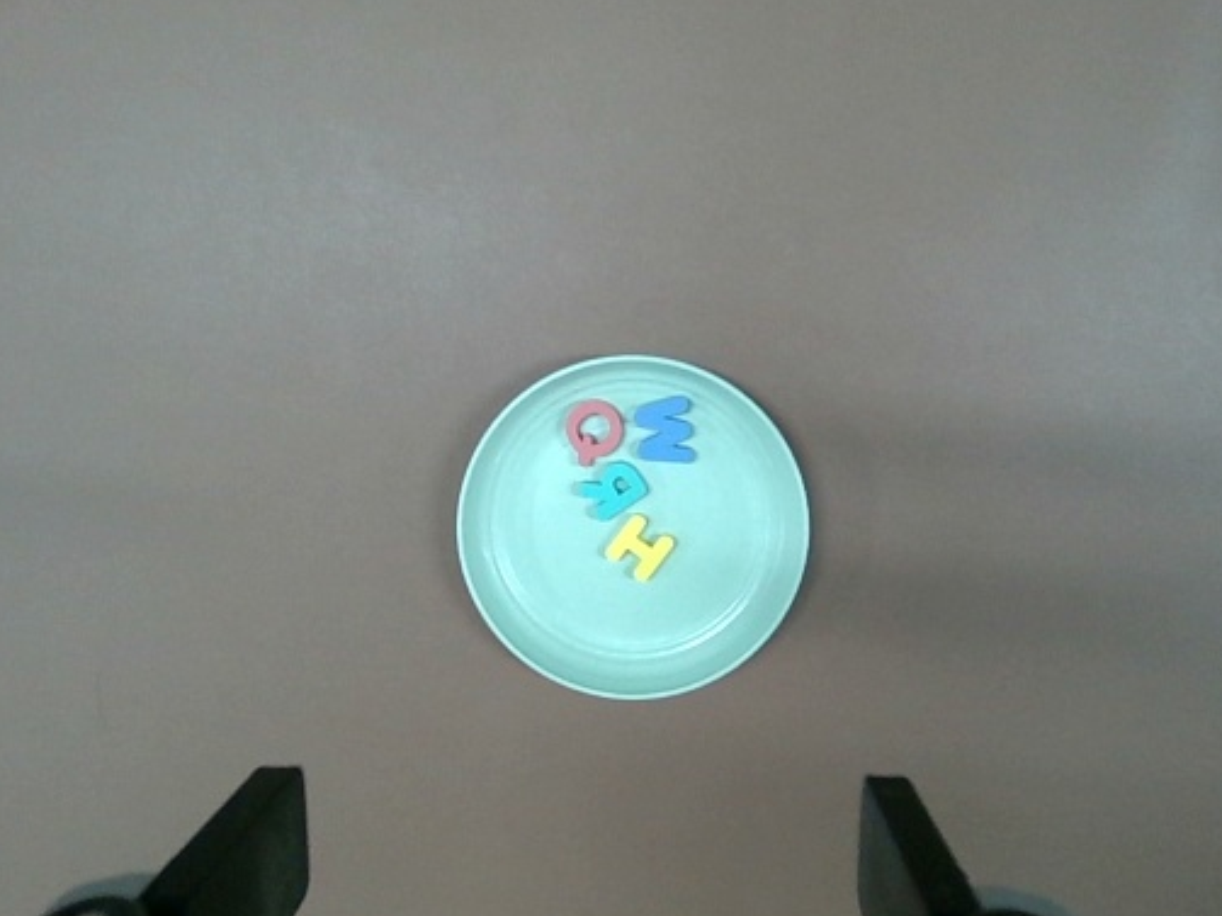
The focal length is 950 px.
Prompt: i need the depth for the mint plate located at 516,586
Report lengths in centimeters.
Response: 55.7 centimeters, roughly.

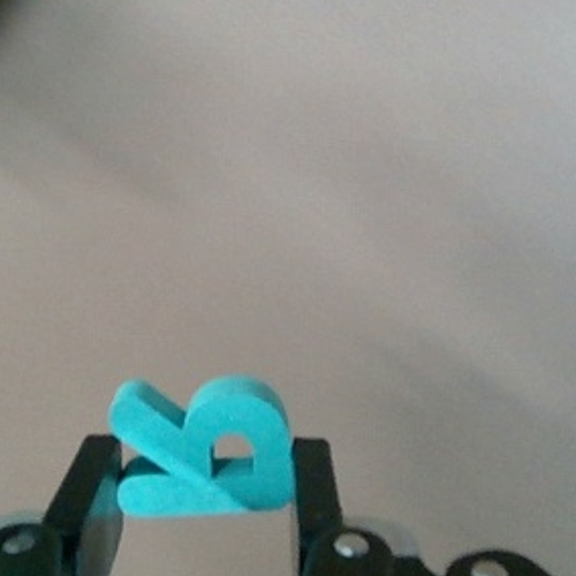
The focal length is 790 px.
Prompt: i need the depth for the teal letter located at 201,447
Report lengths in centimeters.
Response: 14.8 centimeters, roughly.

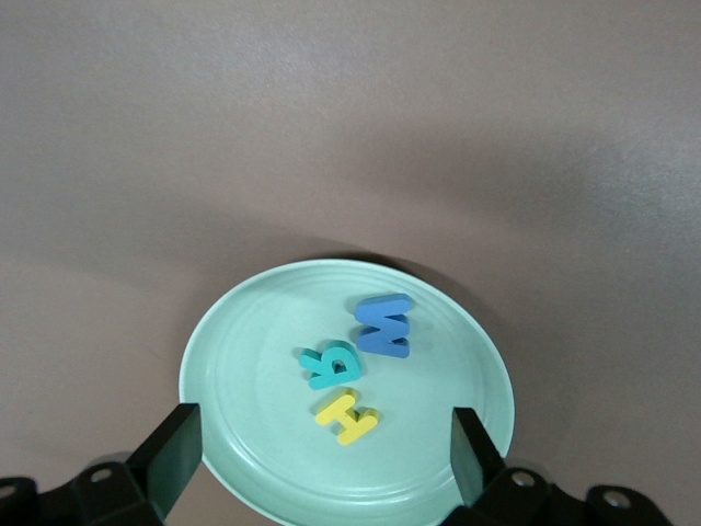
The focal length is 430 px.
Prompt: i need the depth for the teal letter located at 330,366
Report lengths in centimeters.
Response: 26.0 centimeters, roughly.

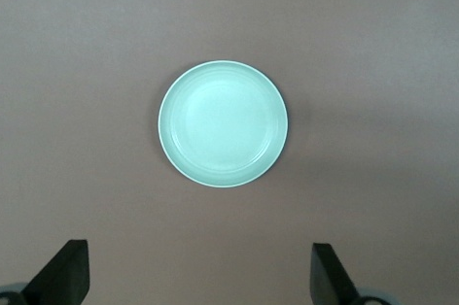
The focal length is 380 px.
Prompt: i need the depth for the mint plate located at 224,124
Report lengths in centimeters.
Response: 60.5 centimeters, roughly.

